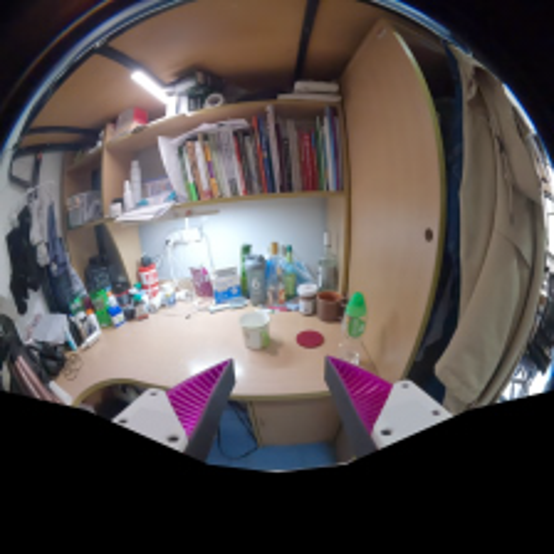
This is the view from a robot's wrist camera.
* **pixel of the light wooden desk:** [186, 352]
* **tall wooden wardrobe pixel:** [396, 199]
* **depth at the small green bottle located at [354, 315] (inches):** 19.1
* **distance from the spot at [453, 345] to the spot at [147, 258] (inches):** 47.4
